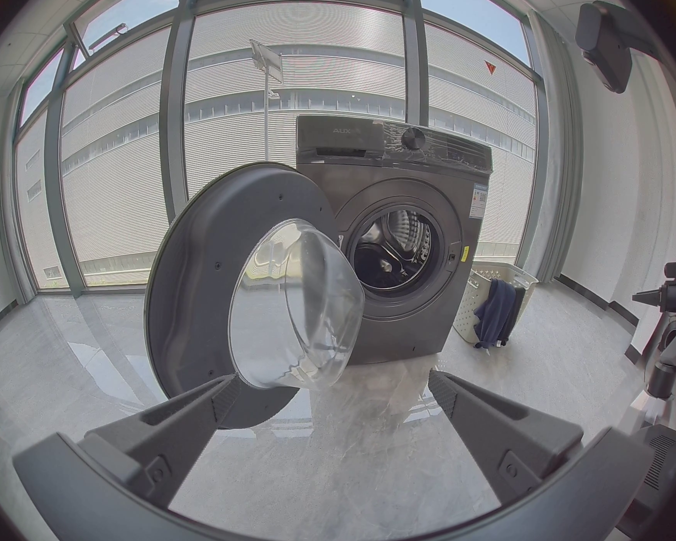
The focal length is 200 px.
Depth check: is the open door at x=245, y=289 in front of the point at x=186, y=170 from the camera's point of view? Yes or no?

Yes.

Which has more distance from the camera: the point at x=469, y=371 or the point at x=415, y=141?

The point at x=469, y=371.

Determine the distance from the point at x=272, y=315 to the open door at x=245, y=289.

4.8 cm.

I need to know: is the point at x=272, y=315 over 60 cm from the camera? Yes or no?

No.

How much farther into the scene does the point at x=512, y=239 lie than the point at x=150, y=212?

66.3 cm.

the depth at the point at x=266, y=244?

24.4 cm.

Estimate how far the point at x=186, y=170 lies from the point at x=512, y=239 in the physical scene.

279.7 cm.

